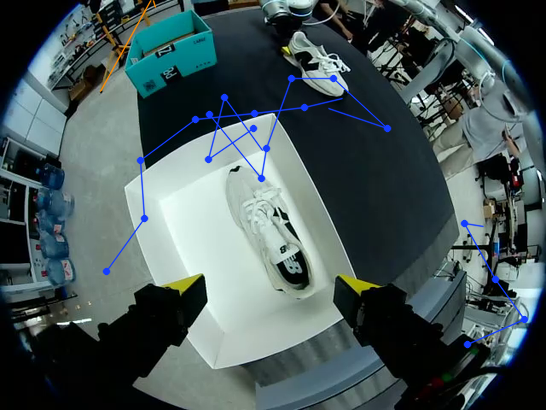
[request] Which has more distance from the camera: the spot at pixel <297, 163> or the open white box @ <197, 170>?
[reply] The open white box @ <197, 170>
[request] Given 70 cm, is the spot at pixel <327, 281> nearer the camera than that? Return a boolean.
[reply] True
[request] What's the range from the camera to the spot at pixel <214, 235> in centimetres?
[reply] 38.7 cm
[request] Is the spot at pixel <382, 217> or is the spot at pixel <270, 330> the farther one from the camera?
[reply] The spot at pixel <382, 217>
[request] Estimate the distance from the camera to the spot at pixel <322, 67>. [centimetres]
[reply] 40.0 cm
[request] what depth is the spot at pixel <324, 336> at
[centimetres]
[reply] 38.1 cm
